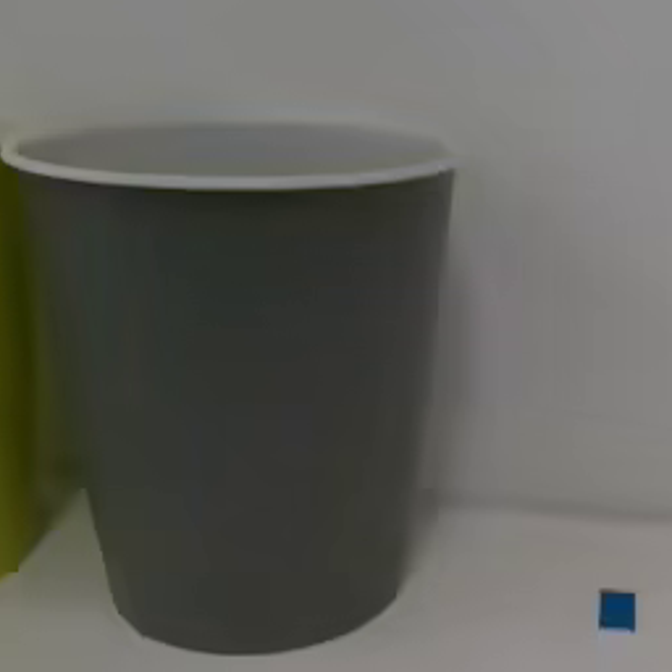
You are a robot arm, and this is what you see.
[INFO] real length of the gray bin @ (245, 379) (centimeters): 28.3
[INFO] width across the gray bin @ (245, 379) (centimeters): 17.5
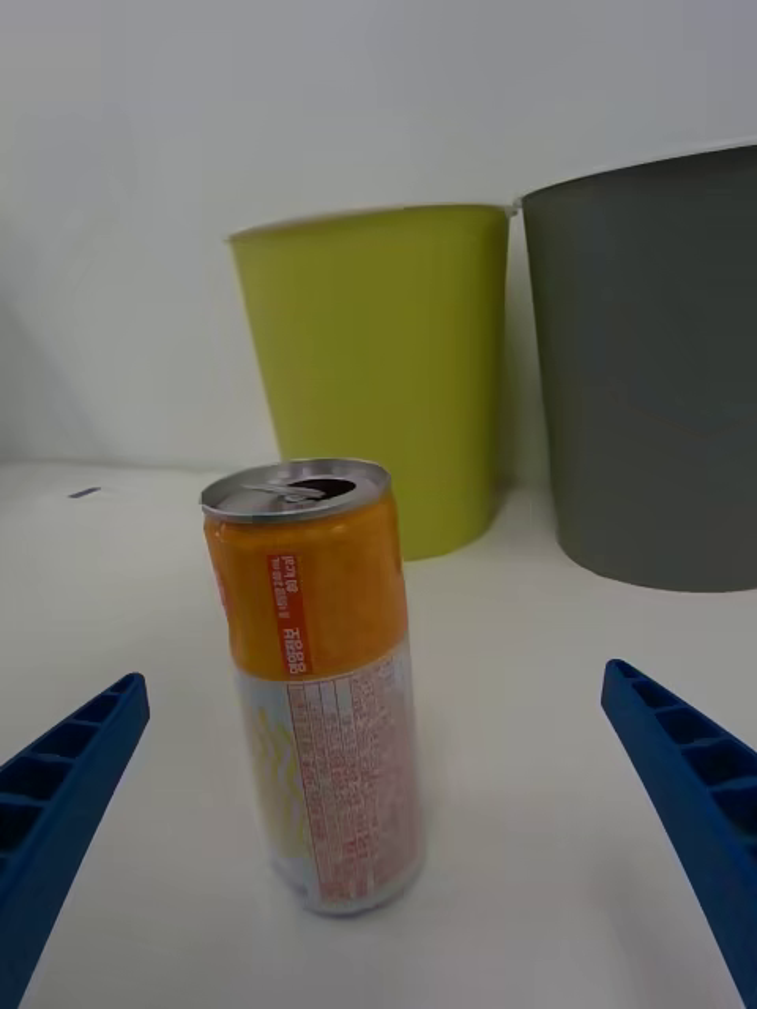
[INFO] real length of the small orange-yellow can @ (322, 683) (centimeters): 13.9
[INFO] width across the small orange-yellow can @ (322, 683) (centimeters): 4.8
